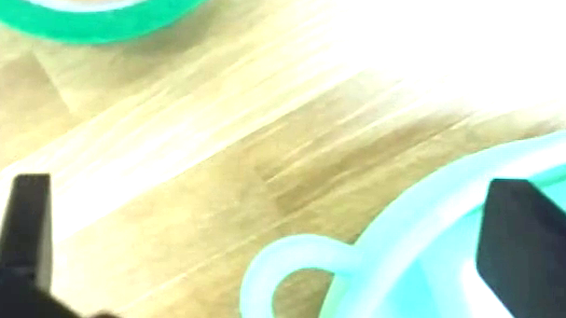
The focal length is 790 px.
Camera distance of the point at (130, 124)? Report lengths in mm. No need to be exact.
Approximately 233 mm.
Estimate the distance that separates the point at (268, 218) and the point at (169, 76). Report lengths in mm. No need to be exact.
Approximately 52 mm.
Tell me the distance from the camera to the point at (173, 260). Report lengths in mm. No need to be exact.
Approximately 240 mm.
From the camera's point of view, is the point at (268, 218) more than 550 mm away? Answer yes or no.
No.
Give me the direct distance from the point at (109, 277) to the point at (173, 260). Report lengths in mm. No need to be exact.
Approximately 20 mm.
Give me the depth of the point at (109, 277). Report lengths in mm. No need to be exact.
Approximately 238 mm.
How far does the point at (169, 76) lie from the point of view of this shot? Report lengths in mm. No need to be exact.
Approximately 233 mm.
